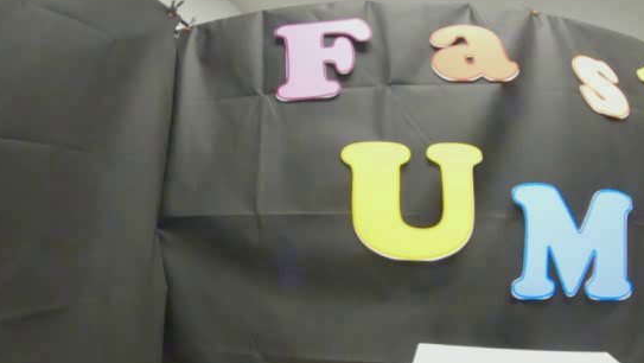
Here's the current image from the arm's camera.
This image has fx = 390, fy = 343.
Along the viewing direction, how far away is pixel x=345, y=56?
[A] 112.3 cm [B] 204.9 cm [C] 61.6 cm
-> A
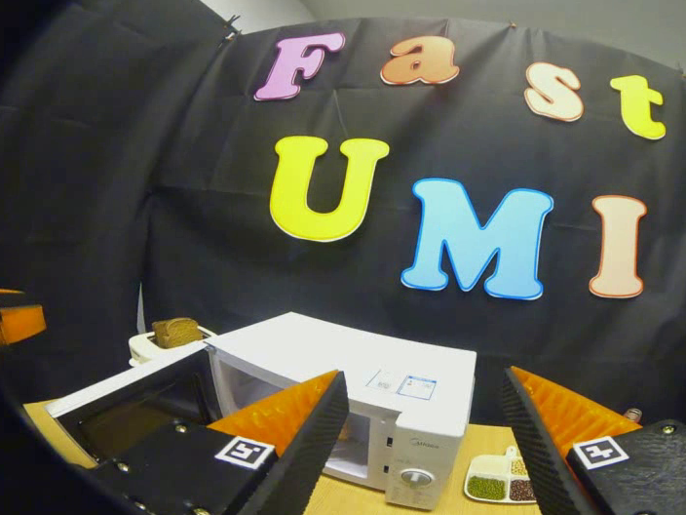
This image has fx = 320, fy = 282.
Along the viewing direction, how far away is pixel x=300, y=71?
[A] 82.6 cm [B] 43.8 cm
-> A
